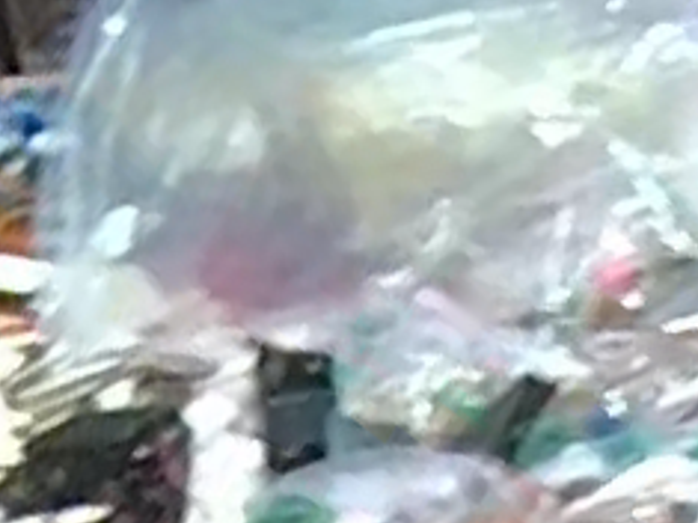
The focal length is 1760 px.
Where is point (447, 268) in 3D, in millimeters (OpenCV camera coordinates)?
(48, 4, 852)

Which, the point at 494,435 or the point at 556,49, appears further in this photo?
the point at 556,49

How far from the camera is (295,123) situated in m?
0.84

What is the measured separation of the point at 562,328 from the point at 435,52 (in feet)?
0.48

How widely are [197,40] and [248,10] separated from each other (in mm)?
30

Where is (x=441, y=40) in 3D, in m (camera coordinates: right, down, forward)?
(0.044, -0.106, 0.844)

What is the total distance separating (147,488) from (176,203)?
9.85 inches

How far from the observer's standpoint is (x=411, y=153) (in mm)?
837

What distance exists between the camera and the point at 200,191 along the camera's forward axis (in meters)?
0.84

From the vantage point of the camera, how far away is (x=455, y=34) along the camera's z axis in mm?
846

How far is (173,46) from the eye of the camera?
91.6 centimetres

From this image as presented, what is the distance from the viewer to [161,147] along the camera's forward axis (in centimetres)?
83.9

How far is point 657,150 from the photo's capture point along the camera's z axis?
2.632 ft

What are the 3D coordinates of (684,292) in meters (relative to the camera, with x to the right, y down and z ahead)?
(0.154, 0.014, 0.799)

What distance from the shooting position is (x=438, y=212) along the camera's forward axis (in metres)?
0.84

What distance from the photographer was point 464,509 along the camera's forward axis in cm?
54.0

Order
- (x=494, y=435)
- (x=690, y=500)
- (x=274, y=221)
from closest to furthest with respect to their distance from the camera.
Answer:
(x=690, y=500) < (x=494, y=435) < (x=274, y=221)

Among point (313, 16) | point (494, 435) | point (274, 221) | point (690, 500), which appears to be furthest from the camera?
point (313, 16)

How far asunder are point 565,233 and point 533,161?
0.114ft

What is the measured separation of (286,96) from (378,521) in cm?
36.2

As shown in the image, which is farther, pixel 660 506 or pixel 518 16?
pixel 518 16

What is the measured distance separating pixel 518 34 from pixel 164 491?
1.089 ft

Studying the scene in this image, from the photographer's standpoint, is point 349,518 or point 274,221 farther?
point 274,221
